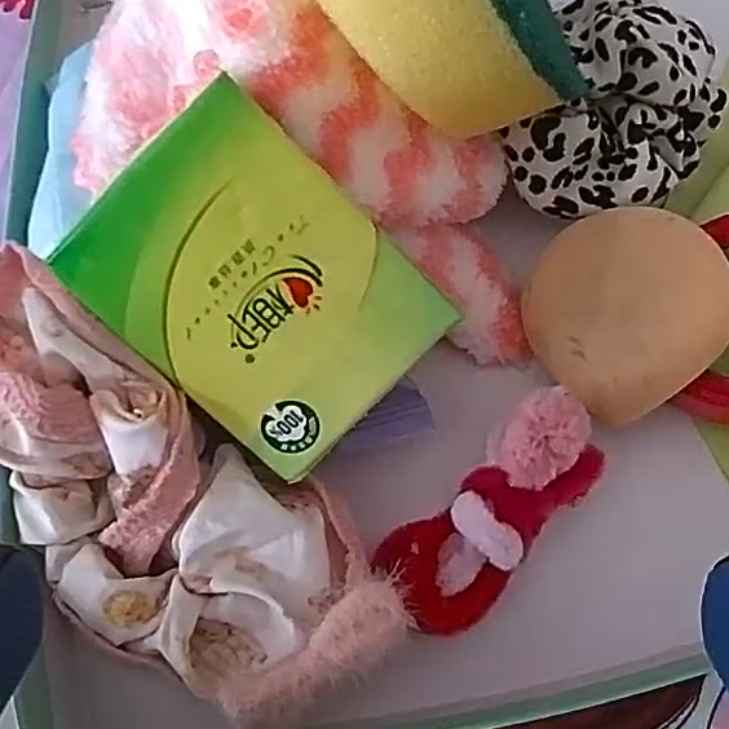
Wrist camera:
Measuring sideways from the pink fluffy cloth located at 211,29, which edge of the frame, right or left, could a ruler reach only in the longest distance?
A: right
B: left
A: right
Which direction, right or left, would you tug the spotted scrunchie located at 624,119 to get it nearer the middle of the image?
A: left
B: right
A: left
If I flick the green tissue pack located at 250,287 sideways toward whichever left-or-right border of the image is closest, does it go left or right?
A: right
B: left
B: left
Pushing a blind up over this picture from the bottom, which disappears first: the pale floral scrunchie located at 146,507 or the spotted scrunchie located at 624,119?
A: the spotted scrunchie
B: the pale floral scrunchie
B: the pale floral scrunchie
